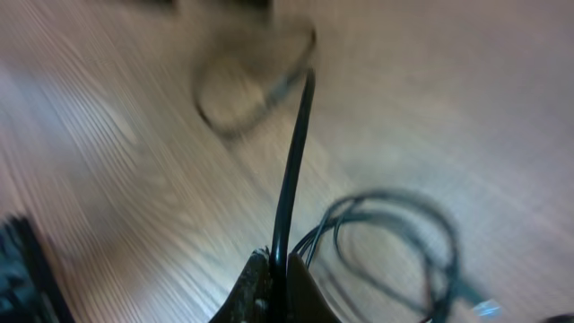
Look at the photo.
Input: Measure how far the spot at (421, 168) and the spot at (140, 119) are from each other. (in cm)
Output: about 35.7 cm
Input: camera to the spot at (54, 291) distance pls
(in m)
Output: about 0.380 m
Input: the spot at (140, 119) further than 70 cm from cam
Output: no
